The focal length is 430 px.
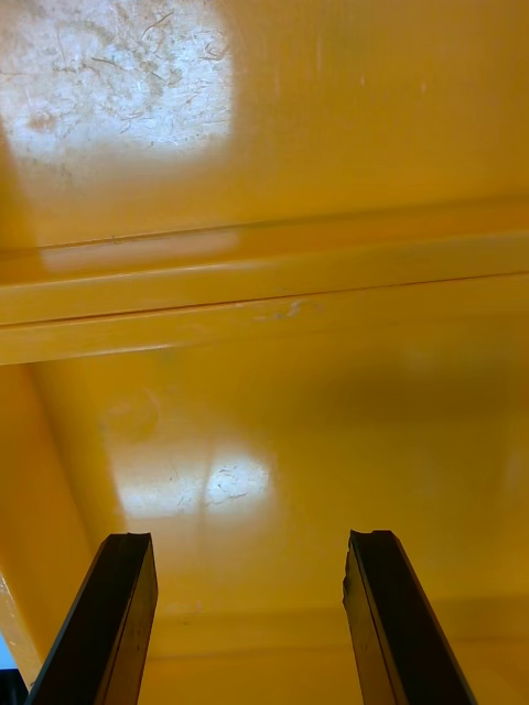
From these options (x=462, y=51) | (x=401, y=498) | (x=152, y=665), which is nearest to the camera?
(x=462, y=51)

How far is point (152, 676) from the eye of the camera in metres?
0.32

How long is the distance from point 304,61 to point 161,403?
18.5 centimetres

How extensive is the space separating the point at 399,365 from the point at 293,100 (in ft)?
0.47

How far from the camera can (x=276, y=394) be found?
24.4cm

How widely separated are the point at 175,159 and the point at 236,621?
310mm

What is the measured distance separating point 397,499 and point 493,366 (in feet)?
0.33

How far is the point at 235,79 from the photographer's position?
0.19 metres

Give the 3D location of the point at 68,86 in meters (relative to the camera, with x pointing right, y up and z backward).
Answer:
(-0.083, 0.114, -0.192)

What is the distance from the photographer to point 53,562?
0.25m

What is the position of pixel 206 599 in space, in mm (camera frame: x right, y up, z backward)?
(-34, -183, -305)

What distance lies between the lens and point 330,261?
15.3 centimetres

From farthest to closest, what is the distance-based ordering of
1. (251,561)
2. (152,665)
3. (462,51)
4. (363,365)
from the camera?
1. (152,665)
2. (251,561)
3. (363,365)
4. (462,51)

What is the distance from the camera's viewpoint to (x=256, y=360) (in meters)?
0.24

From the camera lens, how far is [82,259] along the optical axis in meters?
0.19

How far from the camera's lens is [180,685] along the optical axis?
1.023ft

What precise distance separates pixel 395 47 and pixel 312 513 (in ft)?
0.83

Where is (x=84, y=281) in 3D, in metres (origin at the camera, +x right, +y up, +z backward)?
(-0.062, 0.022, -0.158)

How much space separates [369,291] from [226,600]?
0.26m

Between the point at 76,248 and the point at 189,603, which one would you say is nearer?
the point at 76,248

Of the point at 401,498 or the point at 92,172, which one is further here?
the point at 401,498

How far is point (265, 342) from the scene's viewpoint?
0.23 metres

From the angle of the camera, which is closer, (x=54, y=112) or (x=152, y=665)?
(x=54, y=112)
